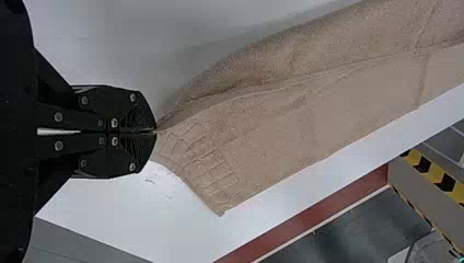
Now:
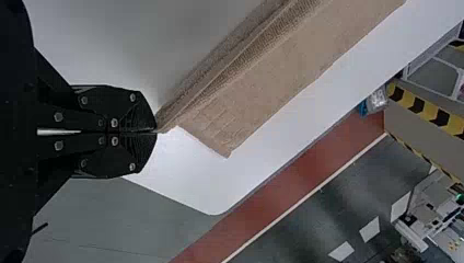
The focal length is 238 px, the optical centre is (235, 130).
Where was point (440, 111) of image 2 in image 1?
[446, 175]
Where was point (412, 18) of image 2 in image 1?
[413, 113]
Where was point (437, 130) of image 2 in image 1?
[441, 195]
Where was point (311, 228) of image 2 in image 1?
out of view
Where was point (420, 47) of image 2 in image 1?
[421, 137]
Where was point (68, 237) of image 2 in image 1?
[47, 245]
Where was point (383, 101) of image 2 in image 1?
hidden
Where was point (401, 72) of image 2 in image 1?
hidden
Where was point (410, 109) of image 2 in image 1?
[416, 167]
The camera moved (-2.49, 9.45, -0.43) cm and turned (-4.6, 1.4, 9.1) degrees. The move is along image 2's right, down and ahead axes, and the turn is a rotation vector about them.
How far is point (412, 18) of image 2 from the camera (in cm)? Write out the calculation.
Match in image 1: (413, 113)
Lens distortion: small
With the camera's turn undone = (413, 113) rotated by (4.6, -1.4, -9.1) degrees = (400, 67)
Parallax in y = 67 − 18 = 49 px
Pixels from centre = 67 − 130 = -63 px
Depth = (focal length × move down − pixels from centre × move ahead) ÷ parallax = (238 × 9.45 − (-63) × (-0.43)) ÷ 49 = (2249.1 − 27.09) ÷ 49 = 2222.01 ÷ 49 = 45.3 cm
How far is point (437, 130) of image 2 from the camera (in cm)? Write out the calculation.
Match in image 1: (441, 195)
Lens distortion: small
With the camera's turn undone = (441, 195) rotated by (4.6, -1.4, -9.1) degrees = (434, 142)
Parallax in y = 142 − 130 = 12 px
Pixels from centre = 142 − 130 = 12 px
Depth = (focal length × move down − pixels from centre × move ahead) ÷ parallax = (238 × 9.45 − 12 × (-0.43)) ÷ 12 = (2249.1 − (-5.16)) ÷ 12 = 2254.26 ÷ 12 = 187.9 cm
